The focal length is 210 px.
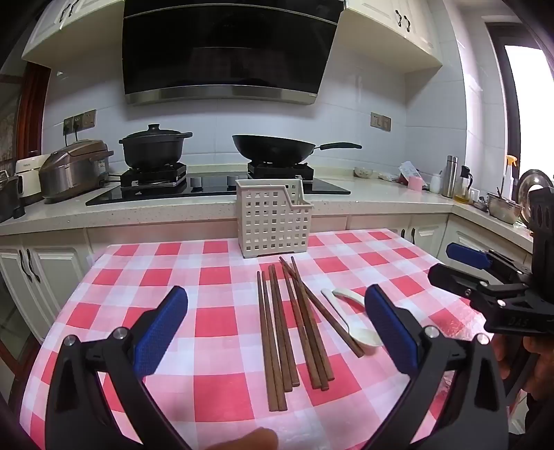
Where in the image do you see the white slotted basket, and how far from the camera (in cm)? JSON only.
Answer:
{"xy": [274, 225], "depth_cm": 42.0}

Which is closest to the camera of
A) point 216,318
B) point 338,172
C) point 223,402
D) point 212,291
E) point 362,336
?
point 223,402

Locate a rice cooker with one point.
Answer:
[74, 170]

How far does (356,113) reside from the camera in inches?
41.65

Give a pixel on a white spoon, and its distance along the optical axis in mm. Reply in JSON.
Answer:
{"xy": [363, 337], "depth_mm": 236}

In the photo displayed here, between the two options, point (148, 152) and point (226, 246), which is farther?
point (148, 152)

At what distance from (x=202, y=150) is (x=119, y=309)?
86.7cm

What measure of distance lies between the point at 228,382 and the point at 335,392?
0.363ft

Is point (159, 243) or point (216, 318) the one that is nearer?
point (216, 318)

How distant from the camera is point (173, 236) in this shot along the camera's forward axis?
475 mm

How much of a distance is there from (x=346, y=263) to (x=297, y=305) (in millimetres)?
170

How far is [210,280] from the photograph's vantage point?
1.142ft

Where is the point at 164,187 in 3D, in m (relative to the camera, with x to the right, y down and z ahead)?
(-0.352, -0.129, 0.604)

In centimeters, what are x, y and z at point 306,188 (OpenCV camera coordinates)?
(8.9, -11.4, 61.3)

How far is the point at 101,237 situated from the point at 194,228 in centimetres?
27.3

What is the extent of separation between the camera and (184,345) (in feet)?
0.700

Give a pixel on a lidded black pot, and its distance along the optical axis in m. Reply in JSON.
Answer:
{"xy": [152, 147], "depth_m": 0.557}

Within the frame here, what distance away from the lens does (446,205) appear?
68.3 cm

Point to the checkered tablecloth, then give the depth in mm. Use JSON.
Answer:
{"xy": [215, 277], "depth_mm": 360}

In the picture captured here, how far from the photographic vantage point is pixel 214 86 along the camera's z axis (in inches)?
29.45

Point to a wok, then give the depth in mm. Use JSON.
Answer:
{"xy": [277, 147], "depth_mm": 632}

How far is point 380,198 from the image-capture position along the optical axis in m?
0.613

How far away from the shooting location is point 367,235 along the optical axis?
57.4 cm
